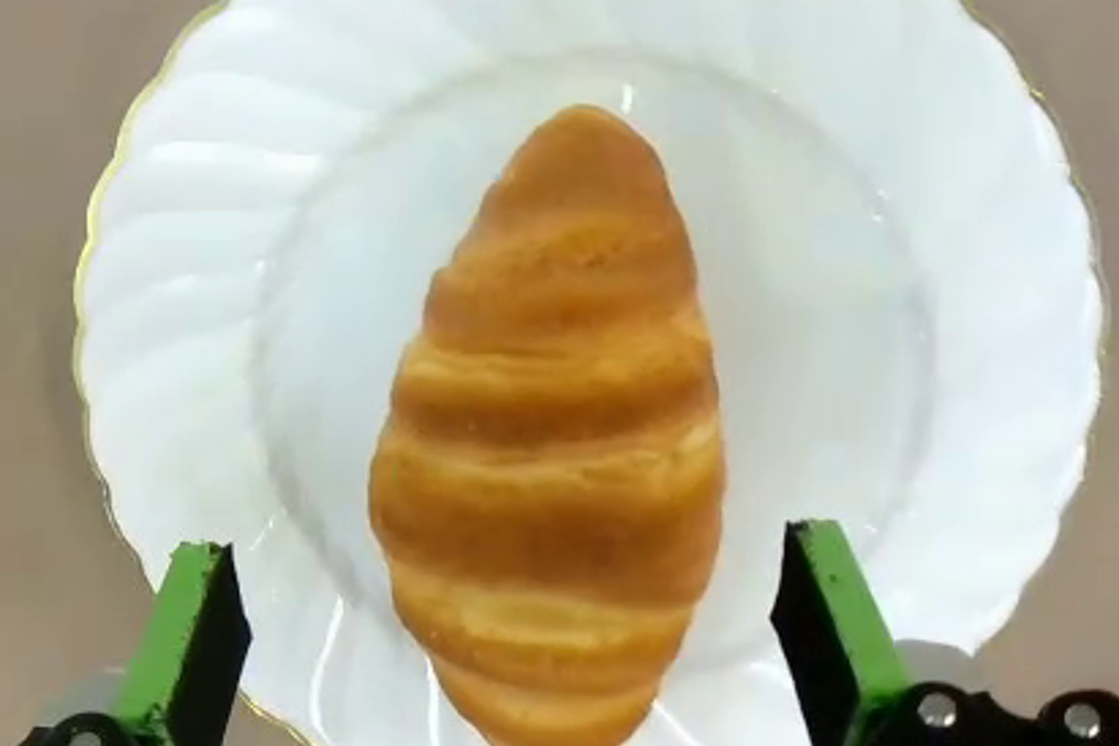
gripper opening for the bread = 6 cm
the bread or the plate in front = the bread
